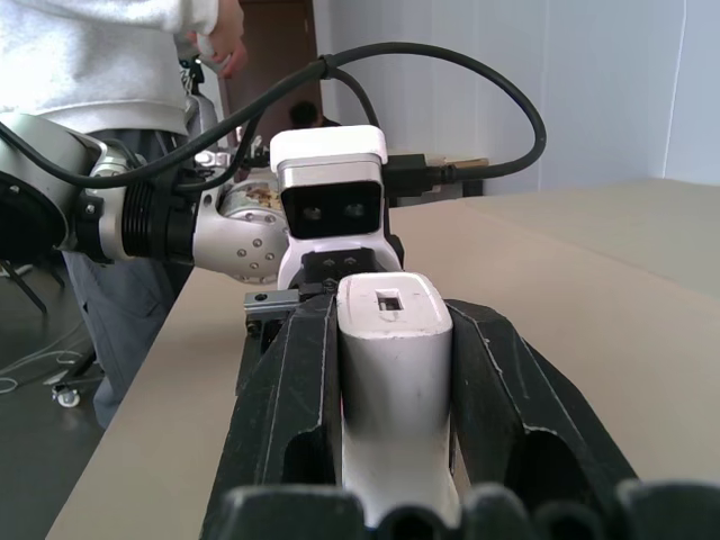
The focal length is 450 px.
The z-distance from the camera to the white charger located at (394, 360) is 8.1 cm.
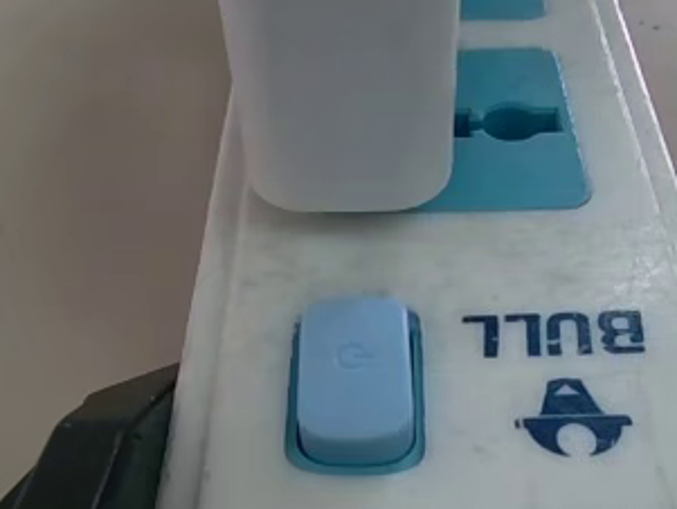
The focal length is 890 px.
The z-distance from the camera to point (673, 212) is 10.3 cm.
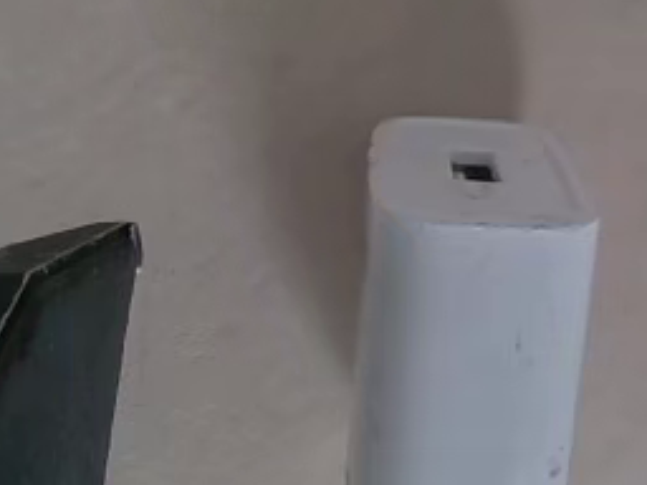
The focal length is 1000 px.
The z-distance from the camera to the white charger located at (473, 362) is 10.9 cm.
